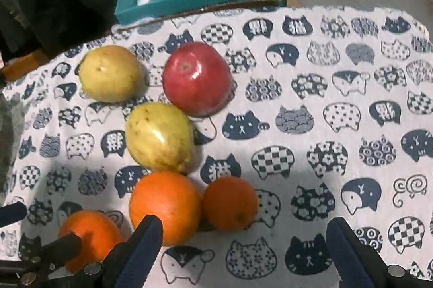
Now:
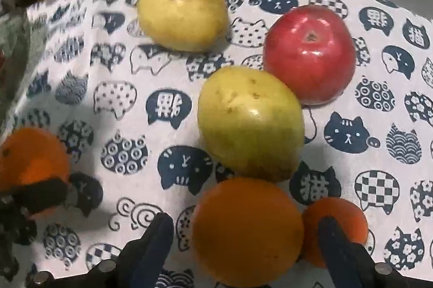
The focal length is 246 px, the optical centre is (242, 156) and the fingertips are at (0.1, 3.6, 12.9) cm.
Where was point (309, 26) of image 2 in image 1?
[183, 60]
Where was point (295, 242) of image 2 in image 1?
[195, 213]
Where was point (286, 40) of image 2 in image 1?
[171, 75]
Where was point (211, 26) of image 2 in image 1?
[127, 81]
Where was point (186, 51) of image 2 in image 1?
[118, 101]
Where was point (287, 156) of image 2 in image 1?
[178, 152]
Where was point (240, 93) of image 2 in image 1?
[139, 121]
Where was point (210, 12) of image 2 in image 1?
[124, 71]
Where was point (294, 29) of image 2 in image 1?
[174, 67]
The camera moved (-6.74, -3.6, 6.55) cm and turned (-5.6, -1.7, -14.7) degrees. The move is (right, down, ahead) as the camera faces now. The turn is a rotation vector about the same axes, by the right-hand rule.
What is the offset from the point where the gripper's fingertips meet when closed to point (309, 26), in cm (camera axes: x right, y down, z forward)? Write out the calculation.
Match in image 1: (183, 60)
Lens distortion: too large to triangulate
Depth: about 14.3 cm
Right of the camera: about 4.4 cm
Down from the camera: about -8.6 cm
From the fingertips = (right, down, depth) - fingertips = (4.4, -8.6, 14.3) - (0.1, 3.6, 12.9) = (4.3, -12.2, 1.4) cm
Would the fingertips close on that exact spot? no
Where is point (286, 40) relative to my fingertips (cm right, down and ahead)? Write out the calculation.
Match in image 1: (171, 75)
Lens distortion: too large to triangulate
Depth: about 14.8 cm
Right of the camera: about 2.9 cm
Down from the camera: about -7.7 cm
From the fingertips = (right, down, depth) - fingertips = (2.9, -7.7, 14.8) - (0.1, 3.6, 12.9) = (2.8, -11.3, 1.9) cm
Would the fingertips close on that exact spot? no
